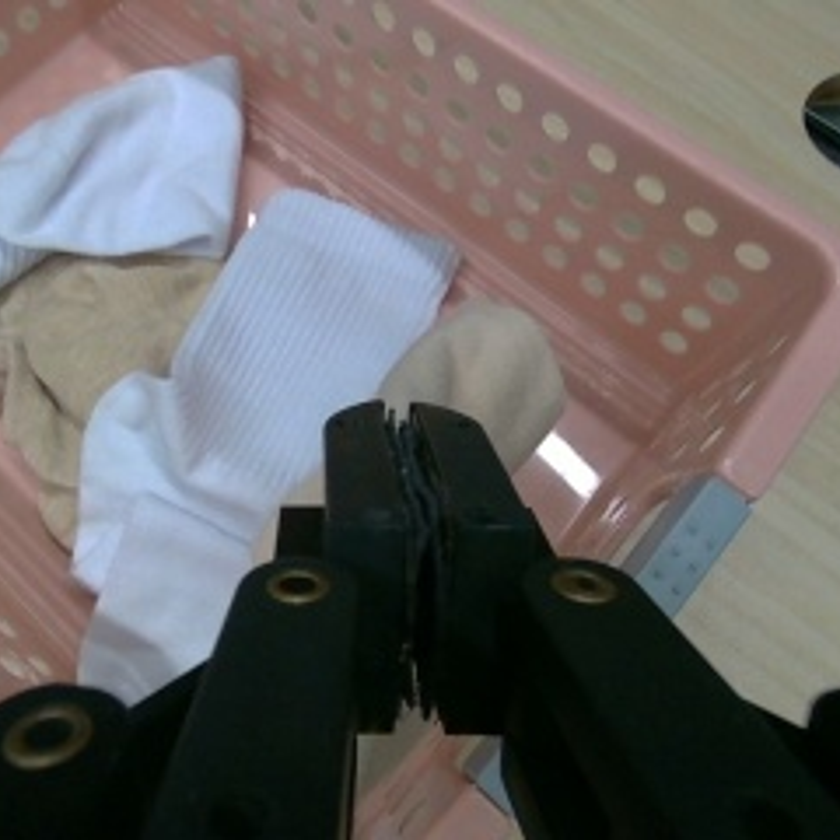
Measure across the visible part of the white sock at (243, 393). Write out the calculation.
True span: about 15.1 cm
Edges: (96, 611), (363, 217)
Apparent span = sqrt((363 - 96)^2 + (611 - 217)^2) = 476 px
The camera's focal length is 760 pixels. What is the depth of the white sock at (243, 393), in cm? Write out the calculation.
Depth = focal length * true span / apparent span = 760 * 15.1 / 476 = 24.1 cm
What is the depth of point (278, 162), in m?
0.279
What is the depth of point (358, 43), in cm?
23.2
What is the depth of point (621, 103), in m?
0.187
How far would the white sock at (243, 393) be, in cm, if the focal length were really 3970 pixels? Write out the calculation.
Depth = focal length * true span / apparent span = 3970 * 15.1 / 476 = 125.9 cm
